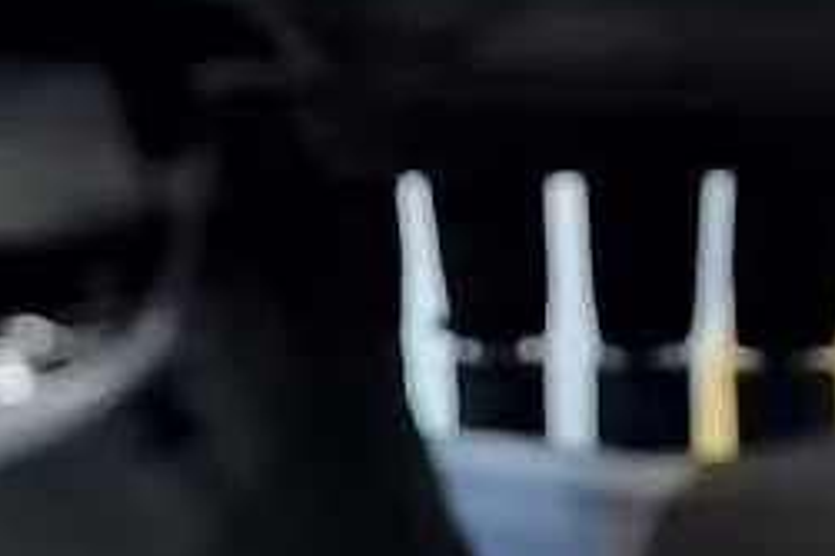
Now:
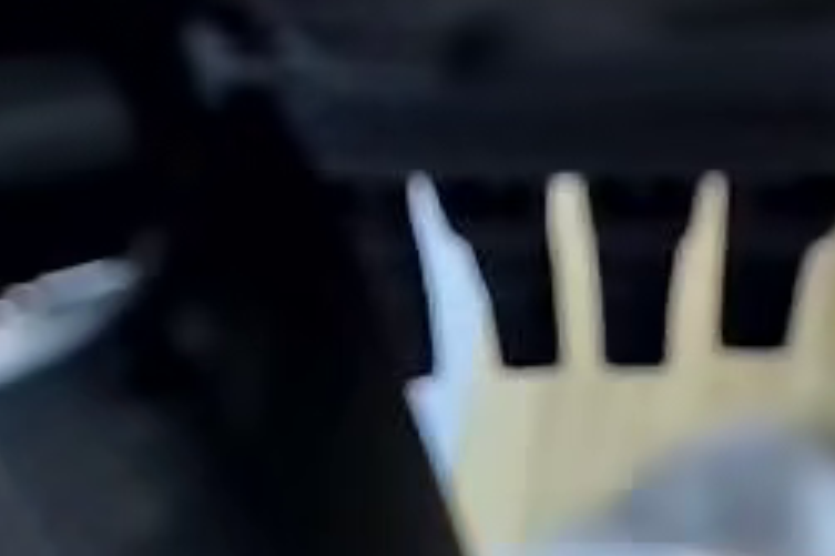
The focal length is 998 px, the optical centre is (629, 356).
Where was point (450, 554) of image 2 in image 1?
on the gripper
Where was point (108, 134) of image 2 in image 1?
on the gripper
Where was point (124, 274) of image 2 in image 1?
on the gripper
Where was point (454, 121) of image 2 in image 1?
on the gripper
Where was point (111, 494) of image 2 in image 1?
on the gripper
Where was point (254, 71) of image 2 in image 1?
on the gripper
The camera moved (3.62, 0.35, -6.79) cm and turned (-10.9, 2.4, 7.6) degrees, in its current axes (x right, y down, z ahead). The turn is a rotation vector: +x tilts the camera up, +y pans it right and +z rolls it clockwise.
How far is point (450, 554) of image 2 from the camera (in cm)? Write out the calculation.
In image 1: it moves with the camera, so can't triangulate
Depth by eye ≈ 8.9 cm
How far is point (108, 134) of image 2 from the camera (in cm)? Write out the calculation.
In image 1: it moves with the camera, so can't triangulate
Depth by eye ≈ 6.2 cm
